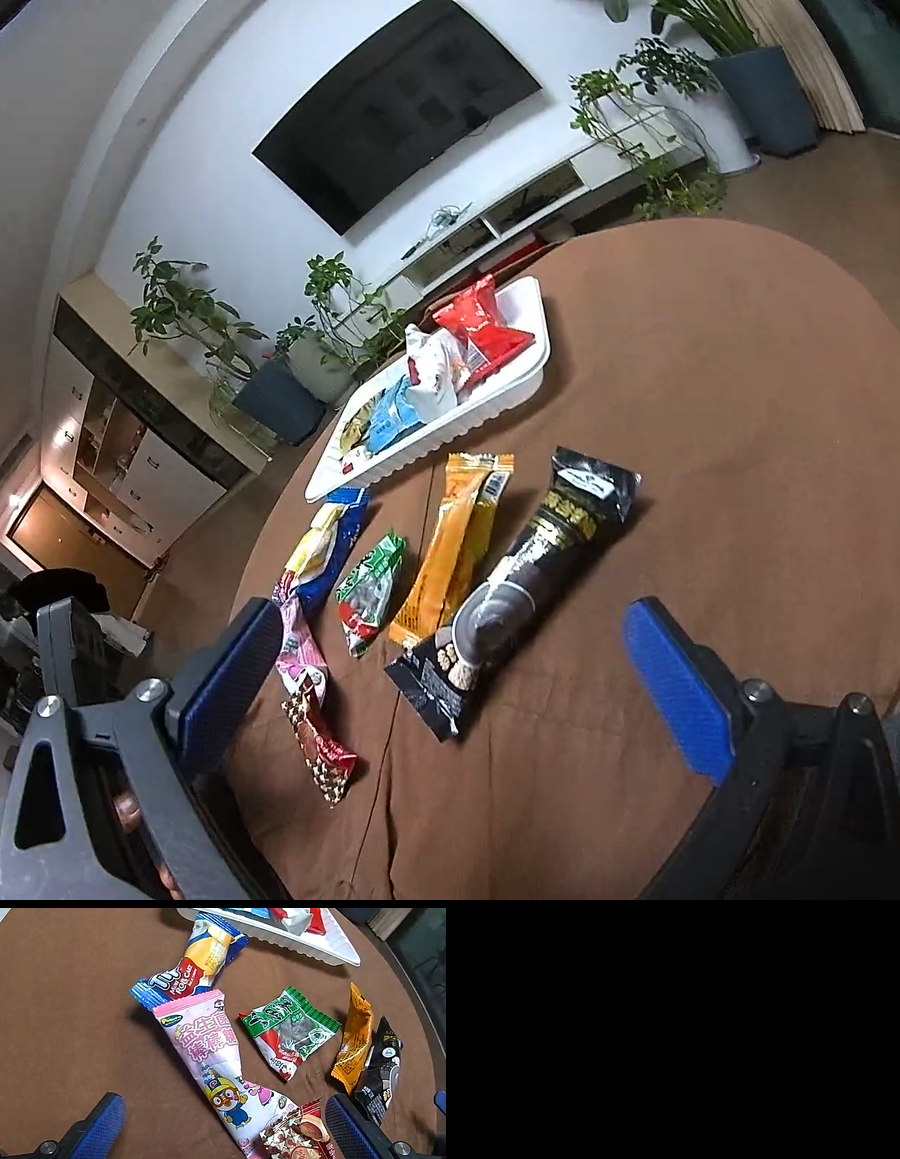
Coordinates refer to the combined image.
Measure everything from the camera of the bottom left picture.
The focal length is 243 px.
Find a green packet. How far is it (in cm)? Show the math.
Pixel: (287, 1032)
Endpoints: (265, 1005), (313, 1053)
Size in pixels = sqrt((313 - 265)^2 + (1053 - 1005)^2) = 68 px
Actual size: about 6.5 cm
Distance from the camera = focal length * actual size / size in pixels = 243 * 6.5 / 68 = 23.2 cm
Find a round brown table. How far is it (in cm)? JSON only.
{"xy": [55, 1018], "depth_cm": 16.0}
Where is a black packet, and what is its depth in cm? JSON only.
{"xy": [380, 1069], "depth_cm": 22.2}
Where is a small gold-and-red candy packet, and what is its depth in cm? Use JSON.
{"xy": [301, 1158], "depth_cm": 14.9}
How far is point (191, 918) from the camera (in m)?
0.278
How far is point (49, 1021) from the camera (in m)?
0.157
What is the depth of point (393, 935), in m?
2.330
